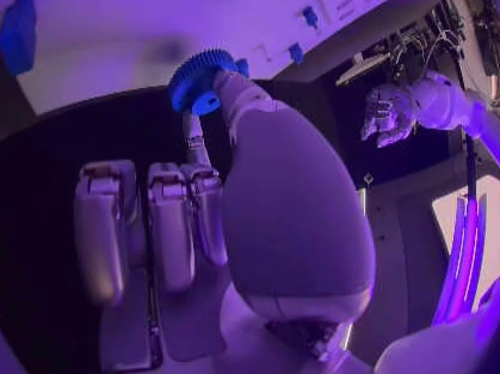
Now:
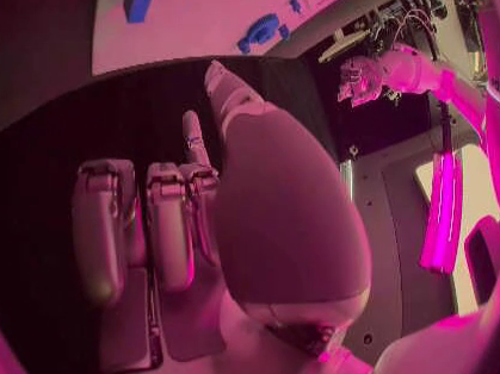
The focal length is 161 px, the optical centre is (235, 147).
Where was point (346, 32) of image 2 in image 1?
[365, 55]
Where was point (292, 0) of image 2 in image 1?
[307, 10]
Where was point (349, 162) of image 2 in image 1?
[362, 190]
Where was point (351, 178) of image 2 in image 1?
[364, 208]
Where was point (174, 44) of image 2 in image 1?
[136, 72]
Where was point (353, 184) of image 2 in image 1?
[366, 215]
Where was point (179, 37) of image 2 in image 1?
[139, 63]
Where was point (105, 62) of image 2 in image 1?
[49, 100]
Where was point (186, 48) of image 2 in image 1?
[157, 75]
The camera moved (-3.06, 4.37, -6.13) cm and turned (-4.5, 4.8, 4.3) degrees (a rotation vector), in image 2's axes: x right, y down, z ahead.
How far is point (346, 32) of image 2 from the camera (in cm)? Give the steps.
Same point in image 1: (365, 55)
Lens distortion: too large to triangulate
Depth by eye: about 118.0 cm
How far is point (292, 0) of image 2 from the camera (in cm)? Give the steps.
Same point in image 1: (307, 10)
Lens distortion: too large to triangulate
Depth by eye: about 20.3 cm
